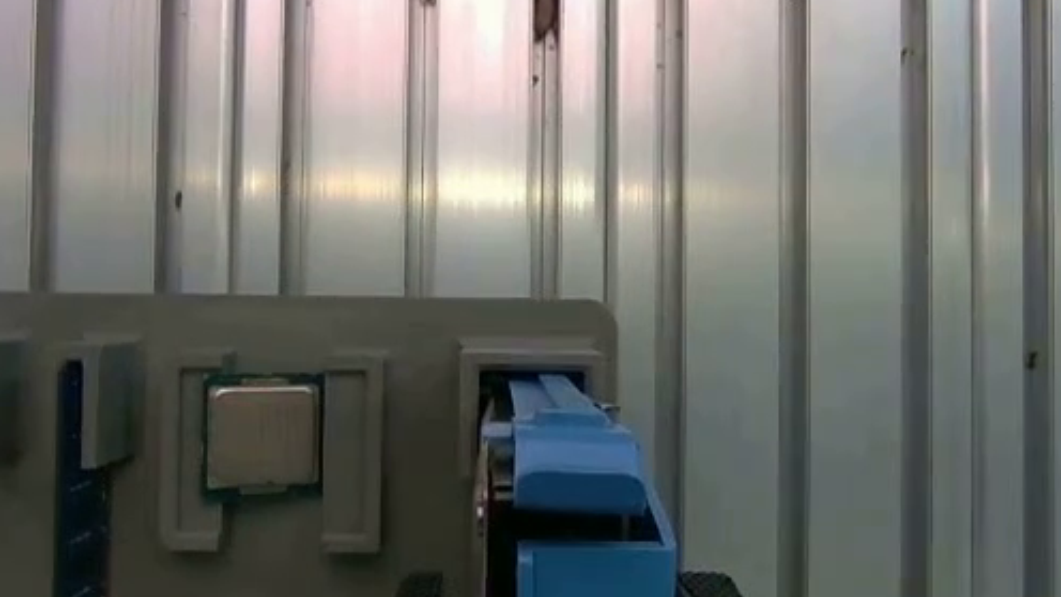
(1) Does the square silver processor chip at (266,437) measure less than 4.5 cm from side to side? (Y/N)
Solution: Y.
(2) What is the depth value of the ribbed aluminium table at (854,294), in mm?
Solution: Approximately 272 mm.
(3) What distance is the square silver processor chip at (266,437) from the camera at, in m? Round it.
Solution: Approximately 0.25 m.
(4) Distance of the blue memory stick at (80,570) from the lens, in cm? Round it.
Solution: Approximately 24 cm.
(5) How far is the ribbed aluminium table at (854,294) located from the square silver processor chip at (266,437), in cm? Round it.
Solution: Approximately 19 cm.
